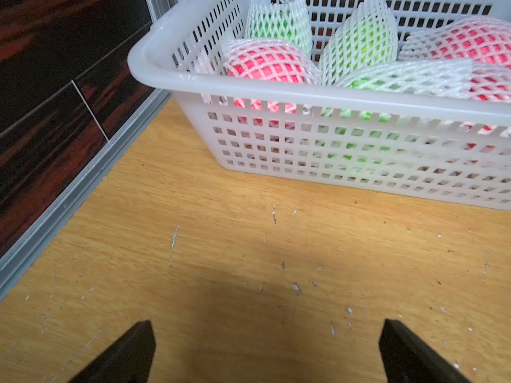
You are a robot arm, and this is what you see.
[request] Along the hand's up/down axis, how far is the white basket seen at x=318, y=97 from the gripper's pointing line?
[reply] In the wrist camera image, the vertical offset of the white basket seen at x=318, y=97 from the gripper's pointing line is 7.6 cm up.
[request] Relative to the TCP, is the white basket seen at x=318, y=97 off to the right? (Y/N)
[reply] Y.
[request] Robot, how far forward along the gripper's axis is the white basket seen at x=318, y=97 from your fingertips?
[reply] The approach depth from the fingertips to the white basket seen at x=318, y=97 is about 6.8 cm.
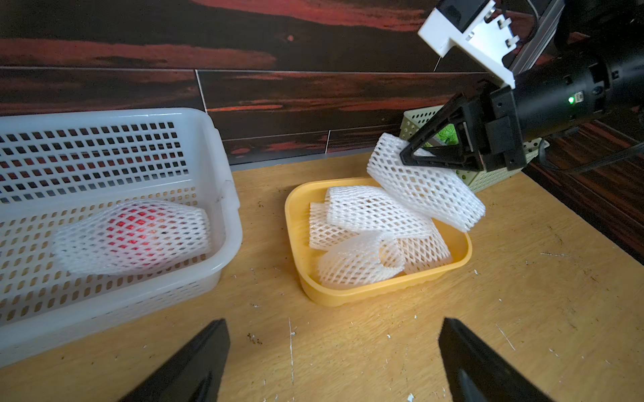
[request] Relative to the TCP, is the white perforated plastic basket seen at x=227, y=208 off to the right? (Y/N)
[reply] N.
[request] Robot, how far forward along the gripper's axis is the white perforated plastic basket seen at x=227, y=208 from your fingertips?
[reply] The approach depth from the fingertips to the white perforated plastic basket seen at x=227, y=208 is about 14.0 cm.
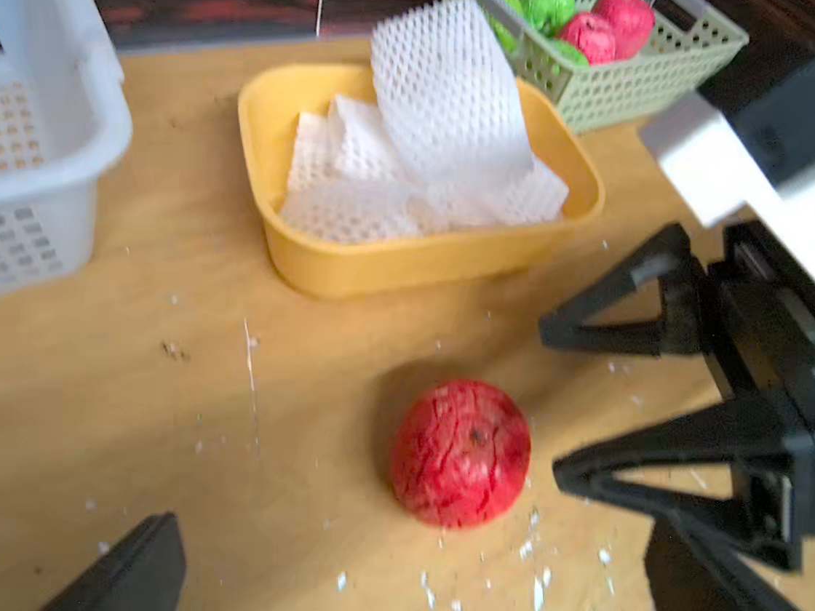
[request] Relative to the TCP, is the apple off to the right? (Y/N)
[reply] Y.
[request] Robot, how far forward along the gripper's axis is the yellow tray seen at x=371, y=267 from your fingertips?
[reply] The approach depth from the fingertips to the yellow tray is about 20.4 cm.
